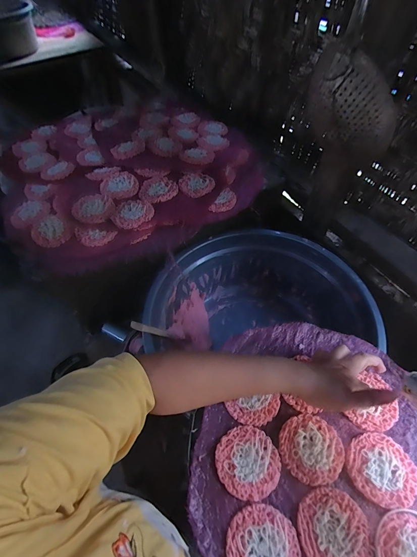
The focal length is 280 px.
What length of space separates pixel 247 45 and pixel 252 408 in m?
0.92

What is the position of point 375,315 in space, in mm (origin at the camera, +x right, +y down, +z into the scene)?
(292, 64, 490)

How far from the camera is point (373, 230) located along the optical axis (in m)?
0.64

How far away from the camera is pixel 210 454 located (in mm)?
371

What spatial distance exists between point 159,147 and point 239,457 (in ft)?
2.09

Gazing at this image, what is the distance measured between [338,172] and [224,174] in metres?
0.23

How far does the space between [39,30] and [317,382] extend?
199.9 centimetres

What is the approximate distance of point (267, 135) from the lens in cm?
89.1

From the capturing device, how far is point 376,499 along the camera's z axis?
0.34 metres

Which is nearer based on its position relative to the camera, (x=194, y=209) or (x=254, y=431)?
(x=254, y=431)

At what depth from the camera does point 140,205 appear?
0.55 m

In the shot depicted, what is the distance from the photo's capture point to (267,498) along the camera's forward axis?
0.34 metres

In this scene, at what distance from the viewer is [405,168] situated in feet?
1.94

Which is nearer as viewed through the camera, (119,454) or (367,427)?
(119,454)

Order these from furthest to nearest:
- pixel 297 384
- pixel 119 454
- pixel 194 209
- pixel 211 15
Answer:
1. pixel 211 15
2. pixel 194 209
3. pixel 297 384
4. pixel 119 454

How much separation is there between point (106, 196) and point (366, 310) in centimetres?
54.6

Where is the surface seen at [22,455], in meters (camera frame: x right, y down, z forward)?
(-0.125, 0.119, 0.189)

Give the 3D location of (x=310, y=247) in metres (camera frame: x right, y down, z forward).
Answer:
(0.215, -0.066, 0.594)

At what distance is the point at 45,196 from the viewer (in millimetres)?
593

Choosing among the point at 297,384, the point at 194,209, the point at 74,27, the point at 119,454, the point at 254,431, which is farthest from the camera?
the point at 74,27

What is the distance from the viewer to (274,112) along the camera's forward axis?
32.54 inches

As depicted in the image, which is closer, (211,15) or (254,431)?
(254,431)

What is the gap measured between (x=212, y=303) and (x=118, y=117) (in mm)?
586
